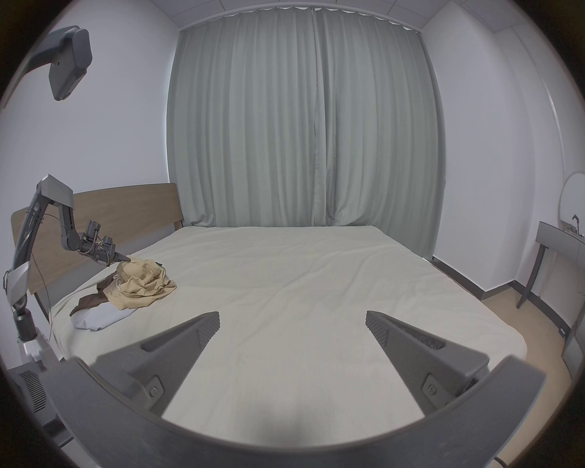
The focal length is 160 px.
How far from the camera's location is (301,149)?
128.6 cm

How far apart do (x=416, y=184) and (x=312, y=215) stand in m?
1.084

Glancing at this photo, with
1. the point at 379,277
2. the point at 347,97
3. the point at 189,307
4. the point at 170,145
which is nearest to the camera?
the point at 189,307

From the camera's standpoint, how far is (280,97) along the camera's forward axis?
1.129m

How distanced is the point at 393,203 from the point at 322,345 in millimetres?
1471

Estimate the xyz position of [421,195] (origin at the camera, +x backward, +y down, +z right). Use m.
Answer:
(-1.268, -0.385, 1.284)

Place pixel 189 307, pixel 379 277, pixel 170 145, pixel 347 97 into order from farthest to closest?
1. pixel 170 145
2. pixel 347 97
3. pixel 379 277
4. pixel 189 307

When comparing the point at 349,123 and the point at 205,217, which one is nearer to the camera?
the point at 349,123

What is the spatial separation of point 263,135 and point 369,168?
38.62 inches

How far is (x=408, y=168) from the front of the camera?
1.209 metres

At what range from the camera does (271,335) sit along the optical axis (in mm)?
379

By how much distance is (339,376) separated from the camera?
0.262 m

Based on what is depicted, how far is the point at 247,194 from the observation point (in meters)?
1.443

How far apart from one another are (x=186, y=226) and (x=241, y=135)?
105.8 centimetres

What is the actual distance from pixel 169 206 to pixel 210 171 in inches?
20.67

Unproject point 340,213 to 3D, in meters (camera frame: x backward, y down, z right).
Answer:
(-1.424, -0.194, 0.448)

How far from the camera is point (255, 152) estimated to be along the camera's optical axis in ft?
4.234

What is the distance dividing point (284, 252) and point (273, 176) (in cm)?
78.3

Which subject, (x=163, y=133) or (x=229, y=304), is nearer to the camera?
(x=229, y=304)

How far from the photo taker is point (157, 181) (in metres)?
1.191

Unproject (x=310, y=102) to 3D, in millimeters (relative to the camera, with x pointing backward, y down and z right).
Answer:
(-1142, -1164, 157)

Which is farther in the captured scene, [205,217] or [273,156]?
[205,217]

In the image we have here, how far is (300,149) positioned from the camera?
128.4 cm
